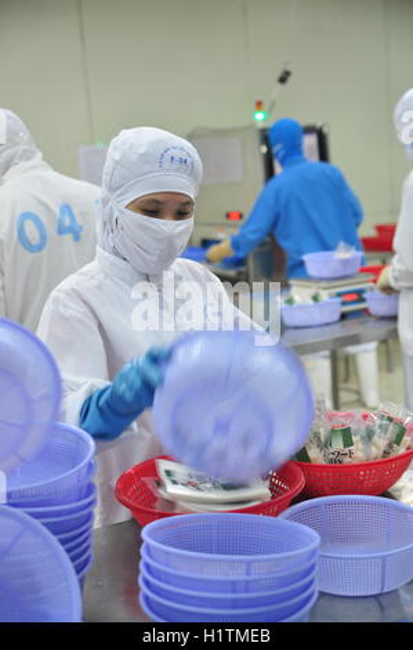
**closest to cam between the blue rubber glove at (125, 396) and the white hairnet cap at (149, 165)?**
The blue rubber glove.

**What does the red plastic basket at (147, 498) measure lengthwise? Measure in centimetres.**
37.8cm.

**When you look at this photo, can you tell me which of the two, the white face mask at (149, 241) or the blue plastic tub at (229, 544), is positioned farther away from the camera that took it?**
The white face mask.

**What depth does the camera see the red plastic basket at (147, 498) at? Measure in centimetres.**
228.9cm.

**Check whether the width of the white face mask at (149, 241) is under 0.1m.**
No.

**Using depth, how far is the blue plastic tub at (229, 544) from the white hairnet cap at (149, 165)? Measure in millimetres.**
882mm.

